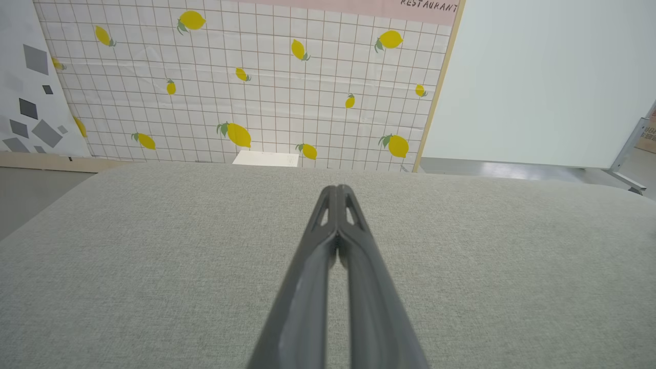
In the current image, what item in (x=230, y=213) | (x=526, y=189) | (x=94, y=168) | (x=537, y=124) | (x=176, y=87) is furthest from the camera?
(x=537, y=124)

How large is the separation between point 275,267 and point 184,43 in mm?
794

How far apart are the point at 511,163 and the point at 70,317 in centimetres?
152.0

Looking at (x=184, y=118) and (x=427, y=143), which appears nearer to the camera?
(x=184, y=118)

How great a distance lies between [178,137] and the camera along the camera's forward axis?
89.8cm

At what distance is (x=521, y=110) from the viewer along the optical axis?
1.045 meters

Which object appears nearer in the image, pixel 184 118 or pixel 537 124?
pixel 184 118

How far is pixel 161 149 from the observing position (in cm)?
92.4

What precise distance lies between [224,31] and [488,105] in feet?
3.392

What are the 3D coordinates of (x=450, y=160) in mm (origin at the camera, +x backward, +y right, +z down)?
(-1180, 591, -75)

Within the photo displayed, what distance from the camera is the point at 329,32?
0.739 meters

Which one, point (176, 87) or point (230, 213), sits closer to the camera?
point (230, 213)

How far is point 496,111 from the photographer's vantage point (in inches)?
41.06

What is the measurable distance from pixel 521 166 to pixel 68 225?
1584 millimetres

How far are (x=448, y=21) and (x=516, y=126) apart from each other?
2.097 feet

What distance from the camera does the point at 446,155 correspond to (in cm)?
114.5

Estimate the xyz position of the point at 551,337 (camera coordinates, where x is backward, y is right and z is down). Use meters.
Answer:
(-0.200, 0.192, 0.139)

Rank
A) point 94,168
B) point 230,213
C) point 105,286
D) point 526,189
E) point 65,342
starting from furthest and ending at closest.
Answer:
point 94,168 > point 526,189 > point 230,213 > point 105,286 > point 65,342

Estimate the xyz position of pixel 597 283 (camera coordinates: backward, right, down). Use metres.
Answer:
(-0.250, 0.292, 0.116)

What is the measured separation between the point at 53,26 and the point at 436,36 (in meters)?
1.161

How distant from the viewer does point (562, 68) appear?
3.132 feet

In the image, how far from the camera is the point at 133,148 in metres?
0.923

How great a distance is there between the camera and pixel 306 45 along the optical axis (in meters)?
0.756
